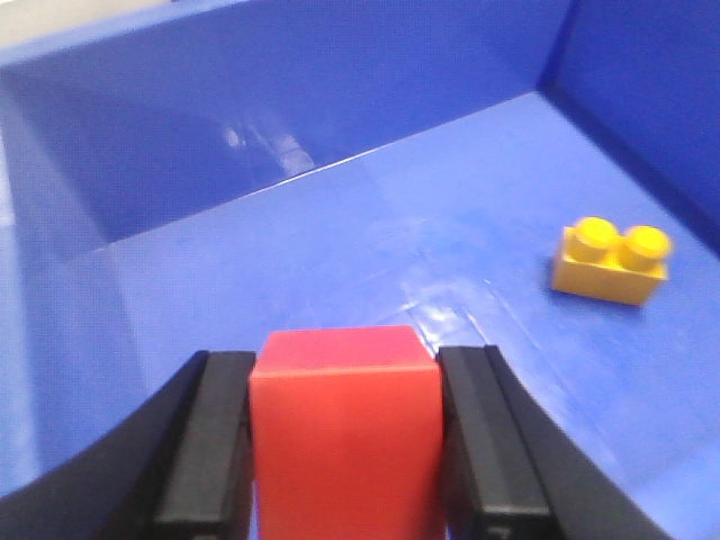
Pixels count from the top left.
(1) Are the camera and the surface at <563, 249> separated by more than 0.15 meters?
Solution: yes
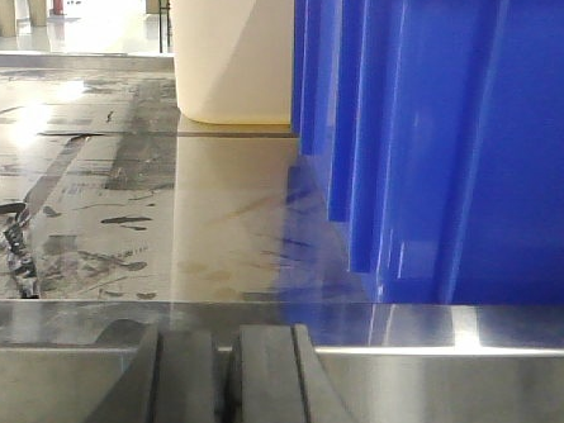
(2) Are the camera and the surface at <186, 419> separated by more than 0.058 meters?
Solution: yes
